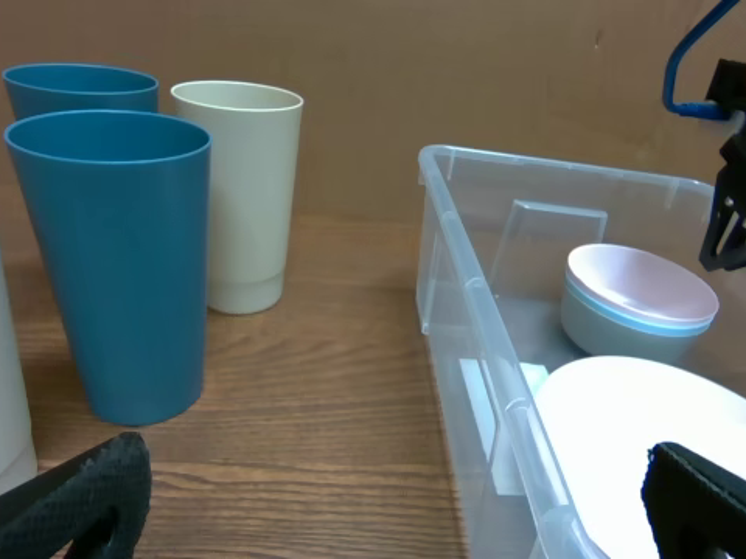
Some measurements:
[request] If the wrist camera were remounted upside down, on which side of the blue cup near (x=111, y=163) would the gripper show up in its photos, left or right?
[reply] left
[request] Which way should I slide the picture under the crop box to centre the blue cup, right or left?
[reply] right
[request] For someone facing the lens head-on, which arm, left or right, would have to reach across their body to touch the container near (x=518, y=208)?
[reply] right
